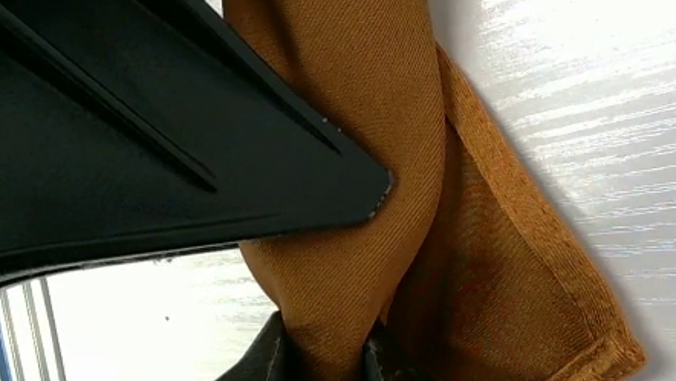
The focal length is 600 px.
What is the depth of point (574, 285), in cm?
11.5
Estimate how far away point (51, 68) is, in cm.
9.6
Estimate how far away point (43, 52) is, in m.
0.093
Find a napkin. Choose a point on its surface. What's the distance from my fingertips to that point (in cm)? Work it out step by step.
Where the fingertips would meet: pixel (327, 331), depth ≈ 14.9 cm
Napkin: pixel (338, 48), depth ≈ 12.2 cm
Ahead = object depth − fingertip depth = 12.2 − 14.9 = -2.7 cm
Right of the fingertips ≈ 0.3 cm
Down from the fingertips ≈ -6.1 cm
Straight-line distance = √(ahead² + right² + down²) = √((-2.7)² + 0.3² + (-6.1)²) = 6.7 cm
